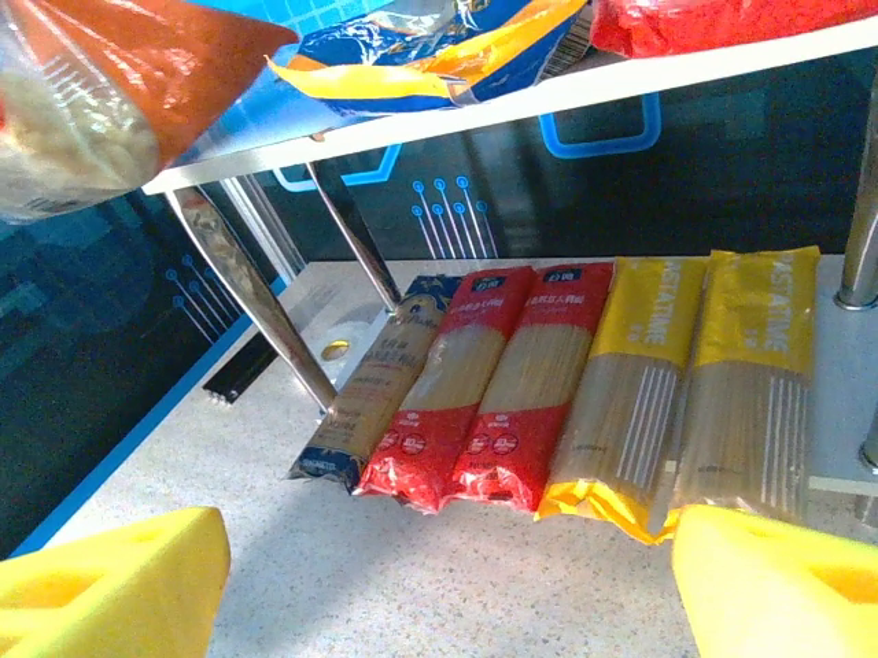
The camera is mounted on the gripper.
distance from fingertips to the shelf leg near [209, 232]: 15.7 inches
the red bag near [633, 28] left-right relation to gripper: right
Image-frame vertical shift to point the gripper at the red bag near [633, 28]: up
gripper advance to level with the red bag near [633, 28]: 6.2 inches
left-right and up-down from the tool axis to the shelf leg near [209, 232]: left 7.4 inches / down 1.7 inches
